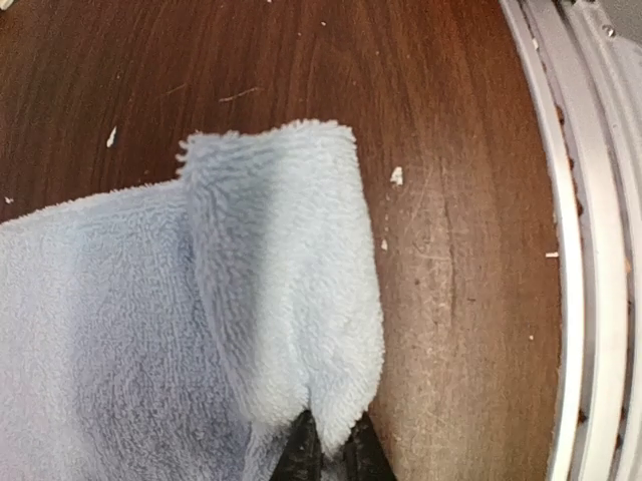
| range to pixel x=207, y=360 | 9.4 centimeters |
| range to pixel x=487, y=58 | 12.4 centimeters |
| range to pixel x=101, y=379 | 9.5 centimeters |
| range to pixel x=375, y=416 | 10.4 centimeters |
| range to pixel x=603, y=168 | 11.8 centimeters |
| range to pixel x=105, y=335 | 9.7 centimeters |
